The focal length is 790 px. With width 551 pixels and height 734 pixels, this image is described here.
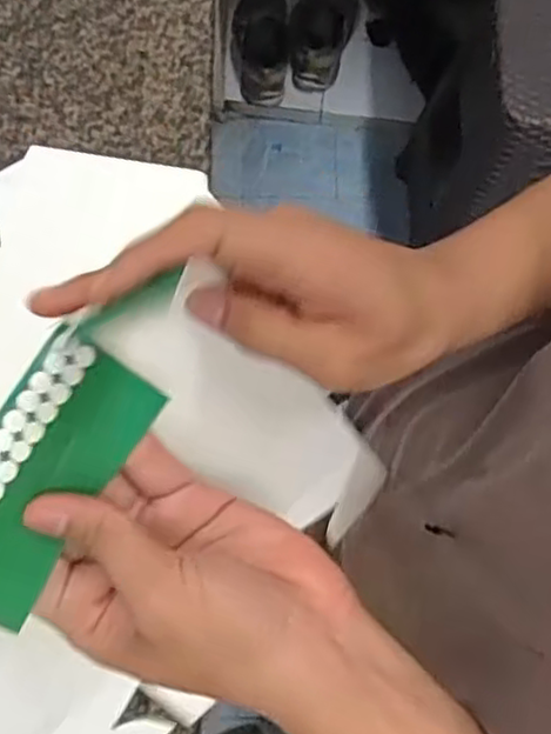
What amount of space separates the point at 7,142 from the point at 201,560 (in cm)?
54.8

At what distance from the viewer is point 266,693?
11.90 inches

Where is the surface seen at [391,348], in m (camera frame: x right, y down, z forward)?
(0.046, -0.008, 0.318)

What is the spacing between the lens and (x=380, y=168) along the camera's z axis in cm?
161.7

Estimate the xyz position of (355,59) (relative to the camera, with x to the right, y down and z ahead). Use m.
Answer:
(0.163, -0.634, 1.579)

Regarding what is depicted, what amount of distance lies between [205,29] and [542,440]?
58.1 cm

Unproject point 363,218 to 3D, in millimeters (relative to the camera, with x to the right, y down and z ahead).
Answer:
(184, -317, 1643)

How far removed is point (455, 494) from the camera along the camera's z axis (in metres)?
0.387

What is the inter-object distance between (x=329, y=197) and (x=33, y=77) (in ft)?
3.185

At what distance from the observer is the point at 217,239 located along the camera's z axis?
272 mm

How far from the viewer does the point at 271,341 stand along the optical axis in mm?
309

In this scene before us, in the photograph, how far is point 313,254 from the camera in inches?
11.19

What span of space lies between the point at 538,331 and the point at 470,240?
0.057 meters

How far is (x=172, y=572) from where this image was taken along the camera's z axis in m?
0.294

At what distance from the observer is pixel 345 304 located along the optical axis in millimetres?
301

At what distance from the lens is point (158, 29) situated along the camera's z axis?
750mm
